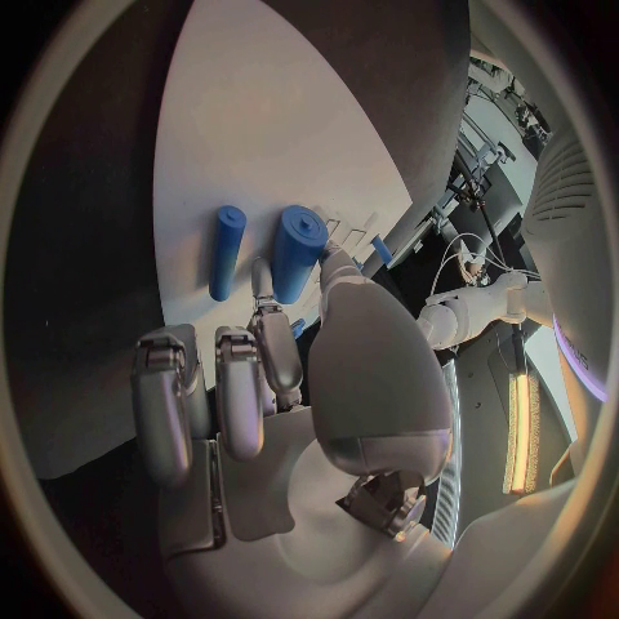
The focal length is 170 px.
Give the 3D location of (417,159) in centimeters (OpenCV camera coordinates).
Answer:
(15.2, -16.3, 17.2)

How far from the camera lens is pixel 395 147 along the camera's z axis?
129 mm

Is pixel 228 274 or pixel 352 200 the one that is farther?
pixel 352 200

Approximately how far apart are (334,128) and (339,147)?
0.050 ft

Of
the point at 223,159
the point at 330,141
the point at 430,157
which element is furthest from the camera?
the point at 430,157

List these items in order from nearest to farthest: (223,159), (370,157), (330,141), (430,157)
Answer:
(223,159) → (330,141) → (370,157) → (430,157)

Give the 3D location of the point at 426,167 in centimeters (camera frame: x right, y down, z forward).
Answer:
(20.2, -19.0, 20.9)

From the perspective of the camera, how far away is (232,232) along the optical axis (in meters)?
0.075

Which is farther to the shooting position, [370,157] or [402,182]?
[402,182]

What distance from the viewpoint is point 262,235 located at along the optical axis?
0.377 ft

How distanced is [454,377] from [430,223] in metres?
2.067

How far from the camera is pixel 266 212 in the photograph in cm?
10.2

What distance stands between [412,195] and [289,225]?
0.963ft

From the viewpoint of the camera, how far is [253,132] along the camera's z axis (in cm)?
6.0

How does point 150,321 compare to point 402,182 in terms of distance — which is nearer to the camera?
point 150,321

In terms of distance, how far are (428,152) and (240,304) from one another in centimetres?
30.7

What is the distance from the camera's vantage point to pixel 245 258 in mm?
121

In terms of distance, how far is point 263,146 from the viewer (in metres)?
0.068

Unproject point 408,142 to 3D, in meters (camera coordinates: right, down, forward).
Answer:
(0.110, -0.143, 0.133)

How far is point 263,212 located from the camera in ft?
0.328

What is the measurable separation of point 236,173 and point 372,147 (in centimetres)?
11.0

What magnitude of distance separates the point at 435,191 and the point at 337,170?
0.481m

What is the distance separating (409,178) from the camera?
0.203 m
